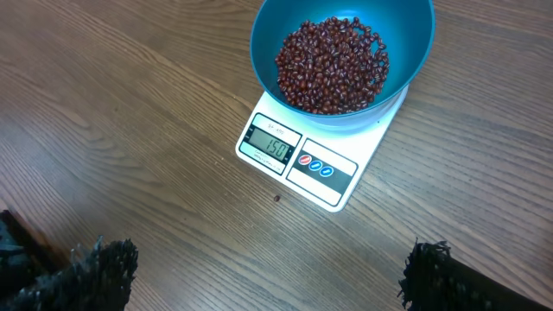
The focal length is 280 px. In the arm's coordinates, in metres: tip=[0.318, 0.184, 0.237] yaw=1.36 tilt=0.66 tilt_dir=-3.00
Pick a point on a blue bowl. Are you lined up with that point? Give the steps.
Blue bowl: pixel (400, 18)
Where the gripper would land if lowered straight down: (329, 222)
Gap right in the picture ~ 0.084 m
Gap up in the picture ~ 0.207 m
Picture right, in the arm's axes = (cos(yaw), sin(yaw)) = (cos(1.36), sin(1.36)) = (0.209, 0.978)
Picture up, in the arm's axes = (-sin(yaw), cos(yaw)) = (-0.978, 0.209)
Move = gap right * picture right + gap up * picture up = 0.084 * (0.209, 0.978) + 0.207 * (-0.978, 0.209) = (-0.185, 0.125) m
New position = tip + move = (0.318, 0.184) + (-0.185, 0.125) = (0.133, 0.309) m
Length of the move = sqrt((-0.185)**2 + 0.125**2) = 0.223 m
Lined up (within 0.02 m)? 0.223 >= 0.02, so no
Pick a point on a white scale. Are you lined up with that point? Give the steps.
White scale: pixel (312, 151)
Where the gripper would land if lowered straight down: (329, 222)
Gap right in the picture ~ -0.016 m
Gap up in the picture ~ 0.083 m
Picture right, in the arm's axes = (cos(yaw), sin(yaw)) = (cos(1.36), sin(1.36)) = (0.209, 0.978)
Picture up, in the arm's axes = (-sin(yaw), cos(yaw)) = (-0.978, 0.209)
Move = gap right * picture right + gap up * picture up = -0.016 * (0.209, 0.978) + 0.083 * (-0.978, 0.209) = (-0.085, 0.002) m
New position = tip + move = (0.318, 0.184) + (-0.085, 0.002) = (0.233, 0.186) m
Length of the move = sqrt((-0.085)**2 + 0.002**2) = 0.085 m
Lined up (within 0.02 m)? 0.085 >= 0.02, so no
